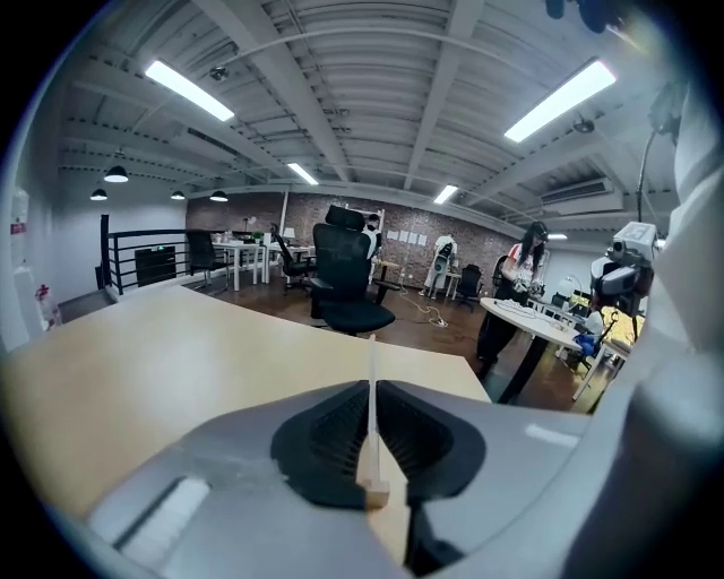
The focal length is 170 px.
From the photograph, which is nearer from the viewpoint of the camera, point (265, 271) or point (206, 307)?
point (206, 307)

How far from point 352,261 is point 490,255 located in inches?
178.95

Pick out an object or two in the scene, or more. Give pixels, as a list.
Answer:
- thin white card [372,372]

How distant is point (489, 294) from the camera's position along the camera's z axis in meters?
4.32

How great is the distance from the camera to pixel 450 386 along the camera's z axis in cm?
26.6

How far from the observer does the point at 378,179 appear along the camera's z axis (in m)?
3.83

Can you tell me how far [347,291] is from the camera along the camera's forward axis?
131.2 centimetres

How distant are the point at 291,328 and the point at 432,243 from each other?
458.5 centimetres

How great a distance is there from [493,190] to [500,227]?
1.89 meters

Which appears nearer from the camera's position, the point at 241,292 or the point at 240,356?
the point at 240,356

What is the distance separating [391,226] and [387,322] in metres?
3.77

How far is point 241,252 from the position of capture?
3400 millimetres

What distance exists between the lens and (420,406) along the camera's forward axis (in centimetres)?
7.6

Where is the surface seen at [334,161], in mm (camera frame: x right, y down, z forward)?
(-591, -2498, 2739)

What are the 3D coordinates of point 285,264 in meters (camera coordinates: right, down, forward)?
(-1.250, -0.456, 2.516)

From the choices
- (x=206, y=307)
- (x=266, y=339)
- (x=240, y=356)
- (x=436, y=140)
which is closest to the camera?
(x=240, y=356)

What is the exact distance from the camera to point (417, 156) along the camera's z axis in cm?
218.6

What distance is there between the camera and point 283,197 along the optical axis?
3.97 meters
